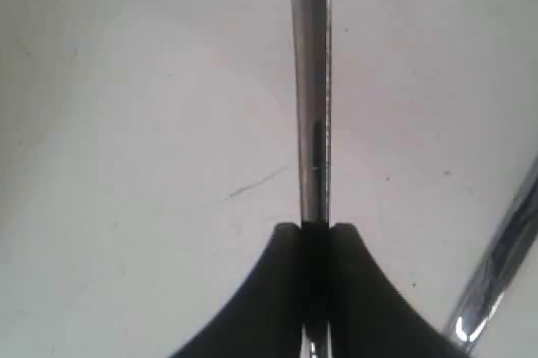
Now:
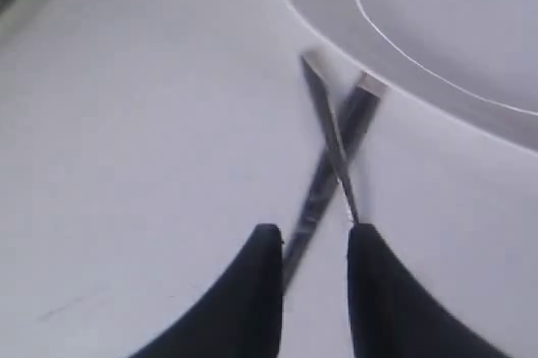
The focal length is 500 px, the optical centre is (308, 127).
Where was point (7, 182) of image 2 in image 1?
[177, 18]
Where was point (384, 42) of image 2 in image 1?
out of view
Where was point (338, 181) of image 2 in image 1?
out of view
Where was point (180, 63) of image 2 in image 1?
out of view
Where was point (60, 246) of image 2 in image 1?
[242, 98]
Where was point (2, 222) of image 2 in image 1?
[175, 68]
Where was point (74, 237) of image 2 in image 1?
[257, 87]
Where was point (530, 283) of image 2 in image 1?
out of view
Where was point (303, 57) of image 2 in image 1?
out of view
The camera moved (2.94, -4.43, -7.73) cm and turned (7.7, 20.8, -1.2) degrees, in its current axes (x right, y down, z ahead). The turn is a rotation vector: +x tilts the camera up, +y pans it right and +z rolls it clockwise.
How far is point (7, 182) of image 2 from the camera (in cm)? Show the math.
Same point in image 1: (177, 18)
Lens distortion: small
Corrected for the turn = (177, 18) rotated by (-7.7, -20.8, 1.2) degrees = (-40, 69)
Disparity in y = 69 - 182 = -113 px
Pixels from centre = 69 - 127 = -58 px
Depth = (focal length × move down - pixels from centre × move ahead) / disparity = (500 × (-4.43) - (-58) × (-7.73)) / (-113) = (-2215 - 448.34) / (-113) = -2663.34 / (-113) = 23.6 cm
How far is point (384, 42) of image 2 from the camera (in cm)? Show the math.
Same point in image 1: out of view, so can't triangulate
Depth ≈ 26.3 cm
